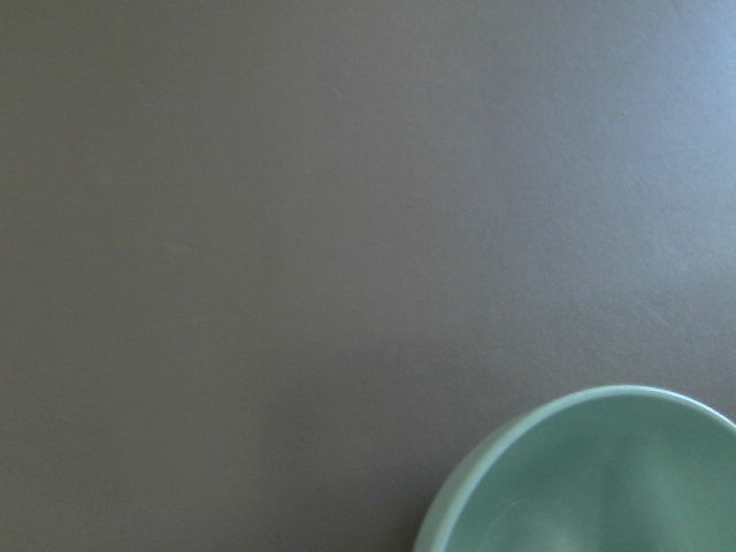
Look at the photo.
Prompt: Please determine whether pixel (x=116, y=438) is closer to the camera than pixel (x=521, y=323).
Response: yes

Prompt: Where along the depth axis is pixel (x=259, y=90), counting from the camera in centimetres? Number only.
Response: 21.3

Prompt: Depth of pixel (x=712, y=48) from the viewer in centimetres? Number only.
Response: 27.8

